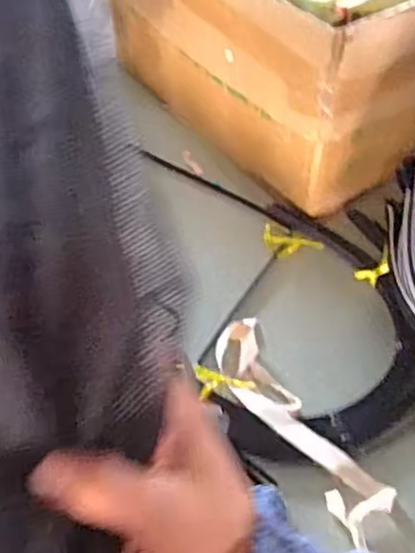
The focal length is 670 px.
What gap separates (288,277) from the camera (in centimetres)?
95.8

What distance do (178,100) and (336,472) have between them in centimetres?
68.4

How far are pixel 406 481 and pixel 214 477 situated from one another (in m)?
0.516

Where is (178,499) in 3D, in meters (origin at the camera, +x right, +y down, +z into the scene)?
(-0.012, 0.094, 0.275)

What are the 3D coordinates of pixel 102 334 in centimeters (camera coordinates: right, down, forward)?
(-4.2, 2.4, 26.6)

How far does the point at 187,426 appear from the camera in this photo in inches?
11.75

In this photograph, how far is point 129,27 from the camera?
1.120 metres

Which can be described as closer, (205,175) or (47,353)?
(47,353)

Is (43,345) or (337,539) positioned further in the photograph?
(337,539)

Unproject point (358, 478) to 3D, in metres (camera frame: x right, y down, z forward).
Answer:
(0.169, 0.229, 0.732)

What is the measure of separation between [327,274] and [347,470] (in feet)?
1.010

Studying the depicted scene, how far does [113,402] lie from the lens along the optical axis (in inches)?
10.56

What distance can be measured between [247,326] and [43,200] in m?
0.632

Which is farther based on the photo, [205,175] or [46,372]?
[205,175]

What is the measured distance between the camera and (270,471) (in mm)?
726

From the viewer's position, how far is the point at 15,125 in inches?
9.63

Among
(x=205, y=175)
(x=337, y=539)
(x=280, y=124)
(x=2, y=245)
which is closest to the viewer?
(x=2, y=245)

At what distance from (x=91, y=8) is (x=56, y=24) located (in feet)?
0.068

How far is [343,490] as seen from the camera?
2.401 feet

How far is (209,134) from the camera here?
110.7cm

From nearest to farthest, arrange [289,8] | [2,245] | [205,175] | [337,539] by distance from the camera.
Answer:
[2,245]
[337,539]
[289,8]
[205,175]

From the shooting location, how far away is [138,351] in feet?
0.928

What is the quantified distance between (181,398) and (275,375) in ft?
1.821
